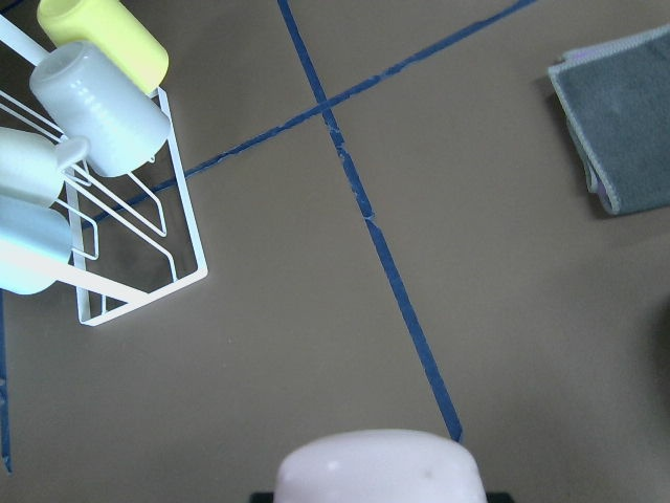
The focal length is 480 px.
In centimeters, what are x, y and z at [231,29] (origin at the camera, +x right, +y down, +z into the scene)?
(-11.4, -24.1, 53.0)

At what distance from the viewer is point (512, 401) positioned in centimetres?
33.7

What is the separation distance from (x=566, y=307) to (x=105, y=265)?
0.419 meters

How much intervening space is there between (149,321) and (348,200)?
8.44 inches

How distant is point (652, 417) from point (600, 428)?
0.032m

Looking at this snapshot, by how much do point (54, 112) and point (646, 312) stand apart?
17.36 inches

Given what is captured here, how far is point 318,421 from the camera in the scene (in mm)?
372

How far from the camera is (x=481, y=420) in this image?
13.35 inches

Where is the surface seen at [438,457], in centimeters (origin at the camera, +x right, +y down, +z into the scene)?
(2.7, 5.4, 12.7)

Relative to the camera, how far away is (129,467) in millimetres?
409

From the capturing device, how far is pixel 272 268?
425mm

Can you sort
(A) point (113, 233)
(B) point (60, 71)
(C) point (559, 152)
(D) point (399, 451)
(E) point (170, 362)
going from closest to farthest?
(D) point (399, 451)
(B) point (60, 71)
(C) point (559, 152)
(E) point (170, 362)
(A) point (113, 233)

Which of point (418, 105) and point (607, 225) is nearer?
point (607, 225)

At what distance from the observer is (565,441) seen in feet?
1.049

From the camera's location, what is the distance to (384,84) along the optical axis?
1.469ft

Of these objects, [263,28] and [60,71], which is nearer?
[60,71]

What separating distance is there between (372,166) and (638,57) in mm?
221

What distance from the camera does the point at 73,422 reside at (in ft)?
1.438

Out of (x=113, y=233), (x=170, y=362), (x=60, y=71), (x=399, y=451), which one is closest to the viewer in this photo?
(x=399, y=451)

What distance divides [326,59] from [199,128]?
0.483ft

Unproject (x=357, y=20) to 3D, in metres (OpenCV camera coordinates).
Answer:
(0.021, -0.228, 0.481)

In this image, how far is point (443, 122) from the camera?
41.9cm

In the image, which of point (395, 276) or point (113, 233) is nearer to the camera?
point (395, 276)
